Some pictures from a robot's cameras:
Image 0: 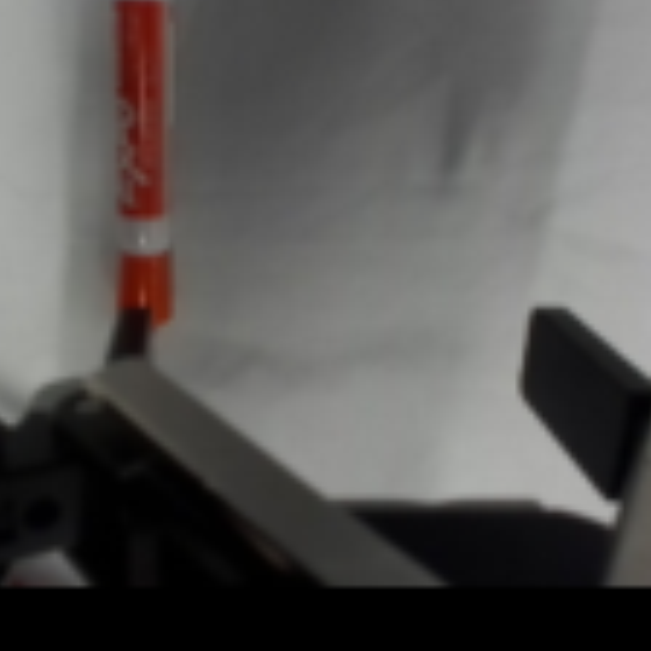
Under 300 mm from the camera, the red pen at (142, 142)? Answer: yep
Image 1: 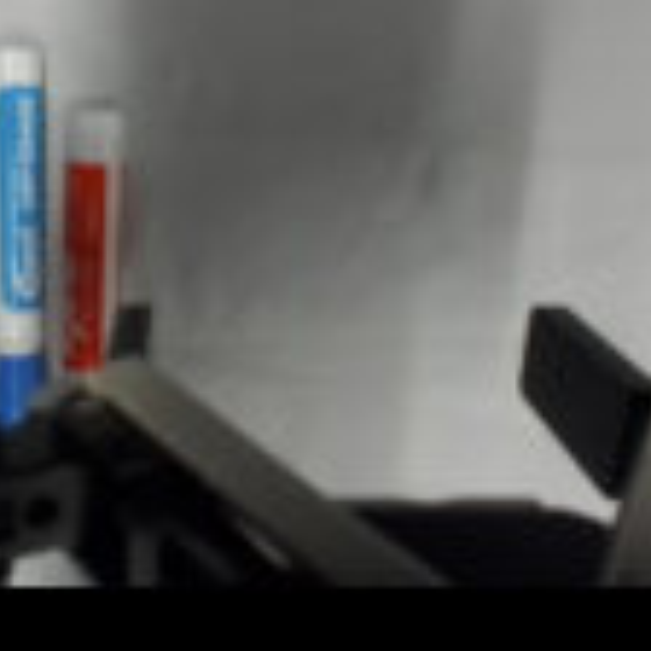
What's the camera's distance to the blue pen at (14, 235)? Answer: 202 mm
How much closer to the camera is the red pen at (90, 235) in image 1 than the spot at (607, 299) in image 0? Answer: 60 mm
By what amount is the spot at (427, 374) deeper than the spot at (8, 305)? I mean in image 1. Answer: 44 mm
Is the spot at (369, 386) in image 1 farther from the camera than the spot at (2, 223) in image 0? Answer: yep
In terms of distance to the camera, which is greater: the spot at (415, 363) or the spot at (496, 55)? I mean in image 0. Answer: the spot at (415, 363)
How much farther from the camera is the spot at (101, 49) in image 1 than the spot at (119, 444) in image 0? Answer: 103 mm
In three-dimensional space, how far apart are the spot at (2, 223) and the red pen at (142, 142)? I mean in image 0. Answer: 58 mm
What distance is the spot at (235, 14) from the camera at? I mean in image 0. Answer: 206 mm
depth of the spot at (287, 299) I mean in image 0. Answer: 244 mm
